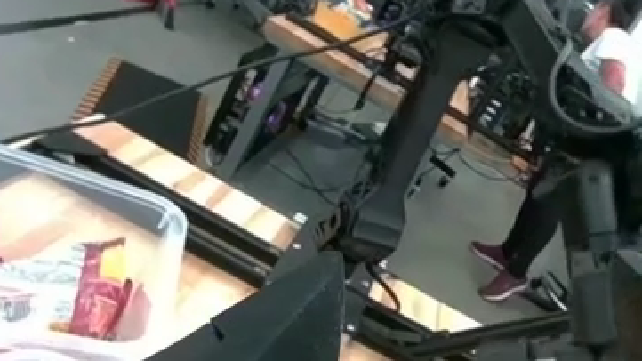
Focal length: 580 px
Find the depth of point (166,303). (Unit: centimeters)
43.4cm
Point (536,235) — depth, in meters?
2.748m
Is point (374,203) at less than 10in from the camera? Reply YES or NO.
NO
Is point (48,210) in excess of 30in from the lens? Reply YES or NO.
NO
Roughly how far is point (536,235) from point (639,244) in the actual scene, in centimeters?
254.5cm
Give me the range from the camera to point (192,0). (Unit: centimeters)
461.8cm
